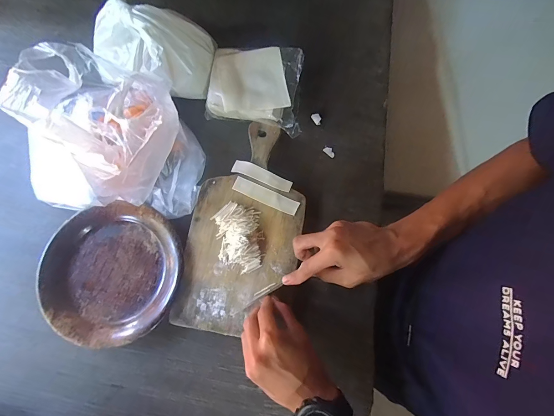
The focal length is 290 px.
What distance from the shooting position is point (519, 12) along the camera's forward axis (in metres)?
0.716

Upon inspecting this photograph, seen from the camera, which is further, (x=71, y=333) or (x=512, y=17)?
(x=512, y=17)

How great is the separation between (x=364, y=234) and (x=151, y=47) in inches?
14.27

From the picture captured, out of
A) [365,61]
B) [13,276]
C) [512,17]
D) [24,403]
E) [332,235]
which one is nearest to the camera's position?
[332,235]

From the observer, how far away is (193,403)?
0.379 m

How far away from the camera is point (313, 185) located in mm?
447

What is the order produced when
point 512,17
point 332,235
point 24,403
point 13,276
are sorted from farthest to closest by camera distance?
1. point 512,17
2. point 13,276
3. point 24,403
4. point 332,235

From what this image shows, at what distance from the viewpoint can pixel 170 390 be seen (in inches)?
15.07

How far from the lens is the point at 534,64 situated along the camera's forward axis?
81.4 cm

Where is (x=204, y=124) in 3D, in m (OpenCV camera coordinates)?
(-0.118, -0.135, 0.470)

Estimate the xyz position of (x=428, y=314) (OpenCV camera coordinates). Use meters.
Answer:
(0.177, 0.125, 0.340)

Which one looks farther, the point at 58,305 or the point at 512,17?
the point at 512,17

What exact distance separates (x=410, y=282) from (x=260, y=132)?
30.8 cm

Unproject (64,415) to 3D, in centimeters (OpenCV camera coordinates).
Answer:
(-27.5, 26.9, 37.7)

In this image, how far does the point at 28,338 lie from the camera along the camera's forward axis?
400 millimetres

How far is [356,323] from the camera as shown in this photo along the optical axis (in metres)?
0.405

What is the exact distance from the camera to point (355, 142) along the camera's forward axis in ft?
1.529

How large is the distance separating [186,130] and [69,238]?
0.227 metres

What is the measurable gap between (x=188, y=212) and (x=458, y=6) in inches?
31.98

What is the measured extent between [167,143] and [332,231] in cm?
21.7

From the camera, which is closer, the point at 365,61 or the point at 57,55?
the point at 57,55

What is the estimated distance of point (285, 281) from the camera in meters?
0.380

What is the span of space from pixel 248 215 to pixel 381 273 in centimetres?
19.0
